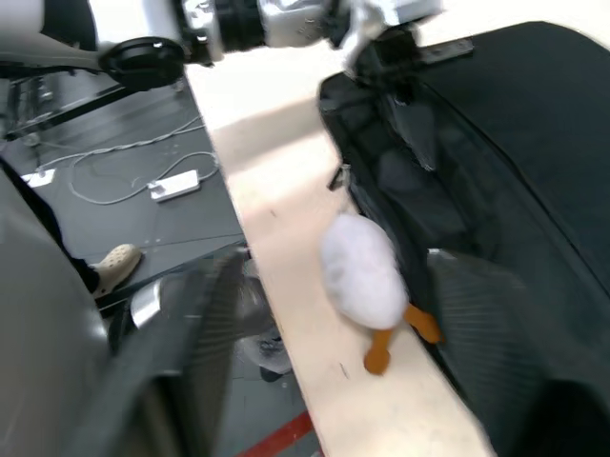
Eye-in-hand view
In the photo, compared with the fluff, is the black fabric seen at x=509, y=211 down or up?
A: up
B: down
A
Is the width of the fluff too great for fingers that open to 0.02 metres?
A: No
B: Yes
B
which way does the fluff need to move to get to the black fabric seen at x=509, y=211? left or right?
A: right
B: left
A
